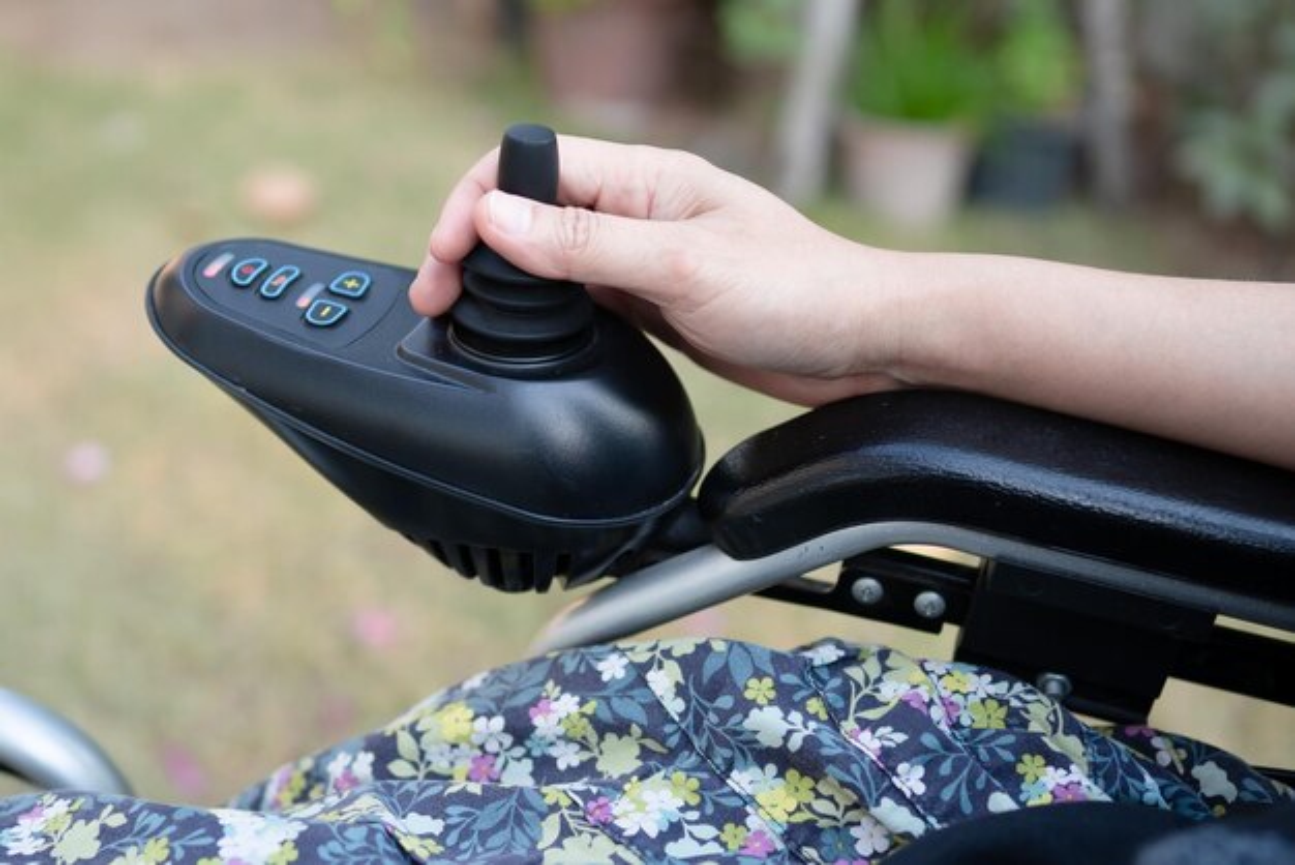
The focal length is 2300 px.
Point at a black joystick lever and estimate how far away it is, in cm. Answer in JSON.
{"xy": [518, 294], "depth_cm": 62.6}
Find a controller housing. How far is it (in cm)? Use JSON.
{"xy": [441, 412], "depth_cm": 62.2}
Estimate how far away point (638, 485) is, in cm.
63.4
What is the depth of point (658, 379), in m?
0.65
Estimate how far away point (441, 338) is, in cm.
64.0
